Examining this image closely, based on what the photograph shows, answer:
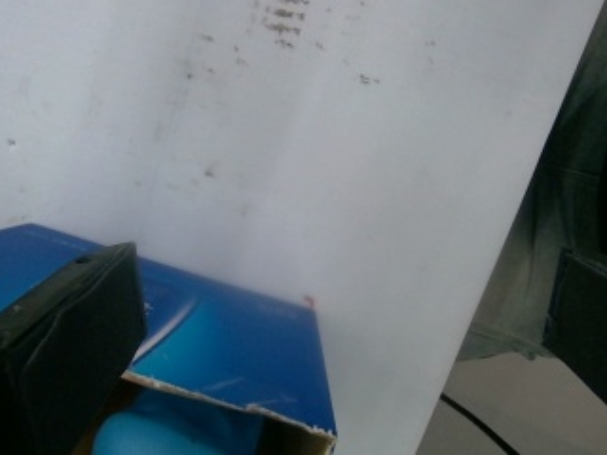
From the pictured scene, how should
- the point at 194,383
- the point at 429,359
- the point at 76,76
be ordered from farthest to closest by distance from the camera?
the point at 429,359, the point at 76,76, the point at 194,383

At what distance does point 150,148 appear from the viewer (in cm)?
32.6

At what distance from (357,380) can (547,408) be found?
110.1 centimetres

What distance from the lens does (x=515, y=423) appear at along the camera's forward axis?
117.5cm

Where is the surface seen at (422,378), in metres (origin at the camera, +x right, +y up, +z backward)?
(0.108, -0.138, -0.376)

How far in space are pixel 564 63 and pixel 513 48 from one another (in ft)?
0.150

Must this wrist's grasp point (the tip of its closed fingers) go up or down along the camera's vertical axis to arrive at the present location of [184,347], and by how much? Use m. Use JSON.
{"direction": "down", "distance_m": 0.057}

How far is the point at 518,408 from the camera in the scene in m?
1.166

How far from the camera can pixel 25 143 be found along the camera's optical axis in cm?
32.0

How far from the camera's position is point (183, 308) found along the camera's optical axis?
0.270 metres

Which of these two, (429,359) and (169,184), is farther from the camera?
(429,359)

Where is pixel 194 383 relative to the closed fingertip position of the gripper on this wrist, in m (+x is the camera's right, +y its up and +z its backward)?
(-0.061, -0.066, -0.079)

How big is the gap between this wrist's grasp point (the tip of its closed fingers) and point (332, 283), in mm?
245

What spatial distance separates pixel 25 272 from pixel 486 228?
1.126 feet

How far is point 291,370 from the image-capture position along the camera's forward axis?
0.781 feet

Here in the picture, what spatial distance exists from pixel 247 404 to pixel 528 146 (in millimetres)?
304

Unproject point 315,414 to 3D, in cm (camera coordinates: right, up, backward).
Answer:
(0.6, -9.2, -20.3)

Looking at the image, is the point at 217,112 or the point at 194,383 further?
the point at 217,112

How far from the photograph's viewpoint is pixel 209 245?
1.124 ft

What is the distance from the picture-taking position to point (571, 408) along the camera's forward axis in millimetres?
1181

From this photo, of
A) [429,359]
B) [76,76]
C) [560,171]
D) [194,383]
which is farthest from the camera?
[560,171]

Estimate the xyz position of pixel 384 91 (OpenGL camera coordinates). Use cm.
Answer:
(6.4, 10.9, -33.0)

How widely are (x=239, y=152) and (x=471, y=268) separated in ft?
0.728

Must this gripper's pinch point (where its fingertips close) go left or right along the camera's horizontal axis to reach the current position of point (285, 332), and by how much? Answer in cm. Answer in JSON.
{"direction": "left", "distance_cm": 2.2}

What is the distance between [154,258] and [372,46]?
24.6 cm

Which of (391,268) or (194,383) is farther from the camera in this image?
(391,268)

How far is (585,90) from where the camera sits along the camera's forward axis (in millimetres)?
467
